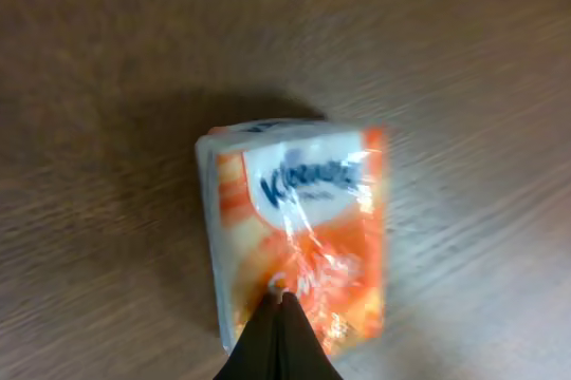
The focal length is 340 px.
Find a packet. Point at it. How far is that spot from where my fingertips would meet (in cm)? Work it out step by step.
Where the fingertips would meet: pixel (277, 311), depth ≈ 9.5 cm
Packet: pixel (291, 170), depth ≈ 8.7 cm
Ahead = object depth − fingertip depth = 8.7 − 9.5 = -0.8 cm
Right of the fingertips ≈ 0.3 cm
Down from the fingertips ≈ -3.9 cm
Total distance = √(ahead² + right² + down²) = √((-0.8)² + 0.3² + (-3.9)²) = 4.0 cm
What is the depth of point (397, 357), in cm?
16.9
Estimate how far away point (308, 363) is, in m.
0.059
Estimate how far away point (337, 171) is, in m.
0.092
